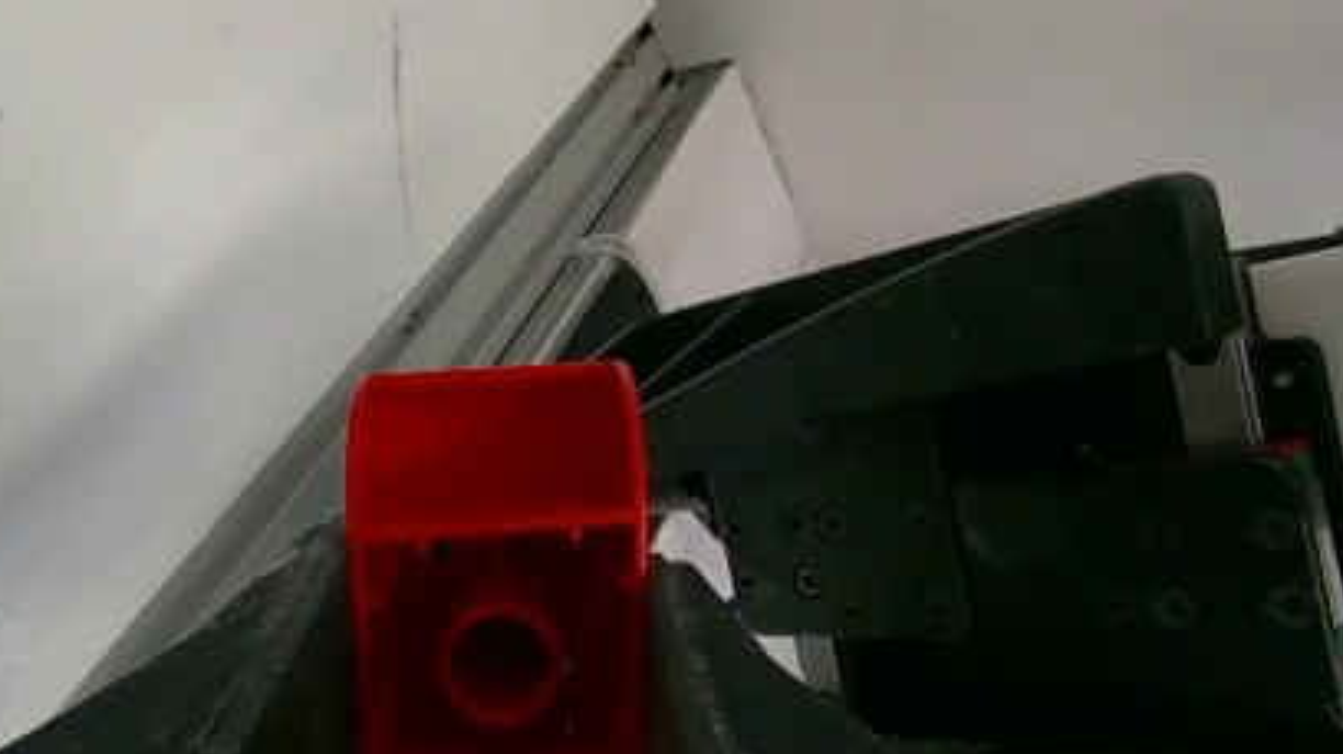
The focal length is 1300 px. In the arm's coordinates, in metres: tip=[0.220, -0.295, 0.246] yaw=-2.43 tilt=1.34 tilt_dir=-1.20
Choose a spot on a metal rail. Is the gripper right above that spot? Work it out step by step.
Metal rail: pixel (459, 337)
Spot straight below the gripper: (503, 574)
Offset right in the picture ≈ 0.275 m (measured in the arm's xy plane; from this camera angle, the point appears left of the landing spot)
Offset up in the picture ≈ 0.160 m
Picture right, in the arm's axes = (cos(yaw), sin(yaw)) = (cos(-2.43), sin(-2.43)) = (-0.757, -0.653)
Picture up, in the arm's axes = (-sin(yaw), cos(yaw)) = (0.653, -0.757)
Move = offset right × picture right + offset up × picture up = 0.275 × (-0.757, -0.653) + 0.160 × (0.653, -0.757) = (-0.104, -0.301) m
New position = tip + move = (0.220, -0.295) + (-0.104, -0.301) = (0.116, -0.596) m
Length of the move = √((-0.104)² + (-0.301)²) = 0.318 m
Lined up (within 0.02 m)? 0.318 ≥ 0.02, so no
